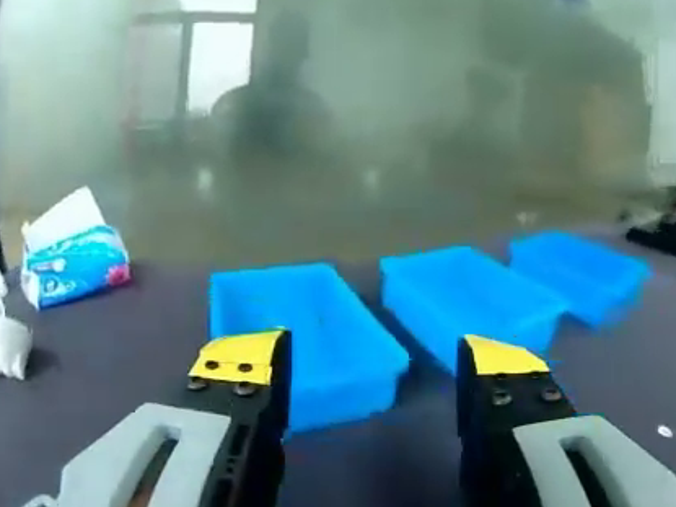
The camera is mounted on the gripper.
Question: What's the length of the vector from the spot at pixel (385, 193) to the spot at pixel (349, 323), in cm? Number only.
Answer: 27.9

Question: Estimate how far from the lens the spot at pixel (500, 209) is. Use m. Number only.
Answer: 0.584

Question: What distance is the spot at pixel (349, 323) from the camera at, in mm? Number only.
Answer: 272

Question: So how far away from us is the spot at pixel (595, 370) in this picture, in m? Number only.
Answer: 0.237

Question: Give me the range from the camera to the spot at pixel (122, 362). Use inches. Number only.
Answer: 9.9

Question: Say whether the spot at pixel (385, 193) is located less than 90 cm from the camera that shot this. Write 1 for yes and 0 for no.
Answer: 1

